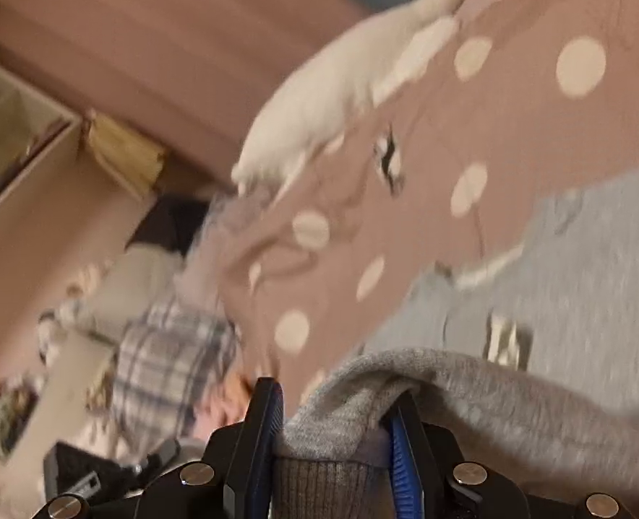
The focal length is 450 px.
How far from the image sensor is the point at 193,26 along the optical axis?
134.7cm

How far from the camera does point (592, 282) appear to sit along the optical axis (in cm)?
25.1

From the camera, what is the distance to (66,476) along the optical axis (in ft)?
0.94

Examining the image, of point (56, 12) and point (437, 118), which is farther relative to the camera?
point (56, 12)

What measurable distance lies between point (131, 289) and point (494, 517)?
5.222 feet

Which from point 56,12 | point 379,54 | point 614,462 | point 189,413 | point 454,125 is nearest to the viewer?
point 614,462

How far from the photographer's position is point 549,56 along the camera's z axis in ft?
1.35

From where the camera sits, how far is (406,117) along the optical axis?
0.62 metres

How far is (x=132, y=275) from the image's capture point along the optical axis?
153.5cm

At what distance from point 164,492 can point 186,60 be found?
5.433 ft

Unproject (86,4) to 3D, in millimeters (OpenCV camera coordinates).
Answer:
(-885, -972, 1316)

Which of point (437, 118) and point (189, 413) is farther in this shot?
point (189, 413)

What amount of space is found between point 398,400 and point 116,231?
1.92 metres

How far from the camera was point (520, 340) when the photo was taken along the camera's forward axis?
0.948 feet

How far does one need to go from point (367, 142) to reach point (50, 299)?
1.47 m

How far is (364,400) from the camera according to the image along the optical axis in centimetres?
10.3

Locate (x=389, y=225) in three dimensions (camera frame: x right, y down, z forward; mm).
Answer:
(103, -50, 647)

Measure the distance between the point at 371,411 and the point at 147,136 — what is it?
192.6cm

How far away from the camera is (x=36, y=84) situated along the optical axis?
1.65 m

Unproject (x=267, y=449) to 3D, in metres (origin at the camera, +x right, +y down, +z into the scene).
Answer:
(-0.012, 0.042, 0.091)

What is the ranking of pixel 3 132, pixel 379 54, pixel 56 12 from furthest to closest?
pixel 3 132
pixel 56 12
pixel 379 54

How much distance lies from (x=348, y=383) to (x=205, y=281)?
1.16 metres

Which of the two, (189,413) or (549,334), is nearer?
(549,334)
